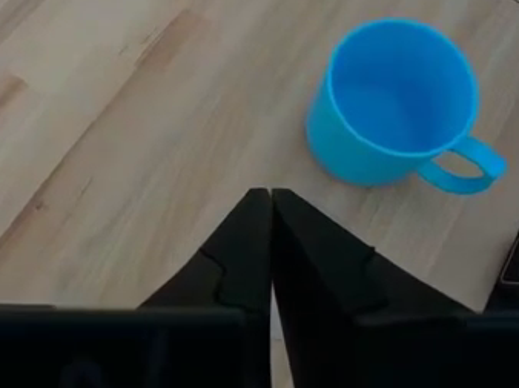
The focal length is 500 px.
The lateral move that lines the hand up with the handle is 5.2 inches right.
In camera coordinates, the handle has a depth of 11.3 inches.
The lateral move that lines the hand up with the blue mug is 4.4 inches right.
